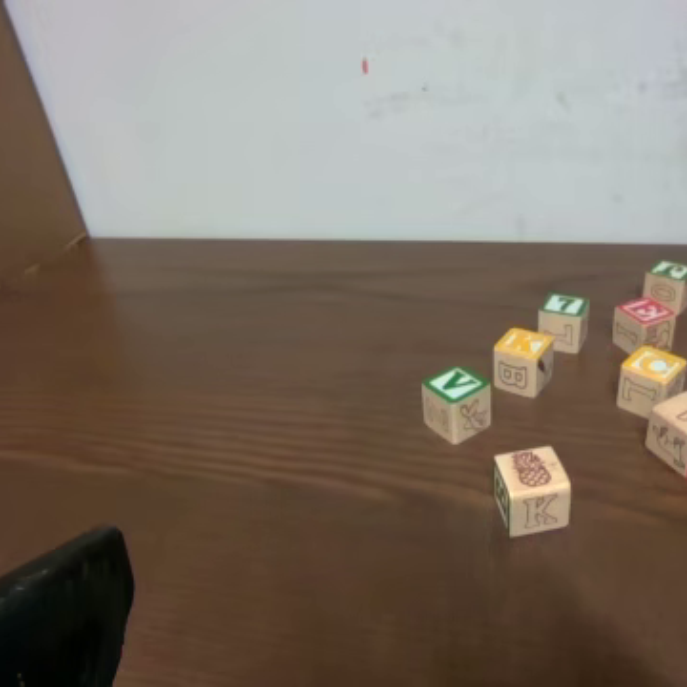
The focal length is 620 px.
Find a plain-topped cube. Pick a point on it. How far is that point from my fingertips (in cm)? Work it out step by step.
Where the fingertips would meet: at (419, 564), depth ~ 9.5 cm
Plain-topped cube: at (529, 474), depth ~ 29.8 cm
Forward = object depth - fingertip depth = 29.8 - 9.5 = 20.3 cm
Right of the fingertips ~ 5.1 cm
Down from the fingertips ~ 2.8 cm
Distance = sqrt(forward**2 + right**2 + down**2) = sqrt(20.3**2 + 5.1**2 + 2.8**2) = 21.1 cm
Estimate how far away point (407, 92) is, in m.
0.567
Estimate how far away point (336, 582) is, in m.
0.289
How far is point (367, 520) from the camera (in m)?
0.320
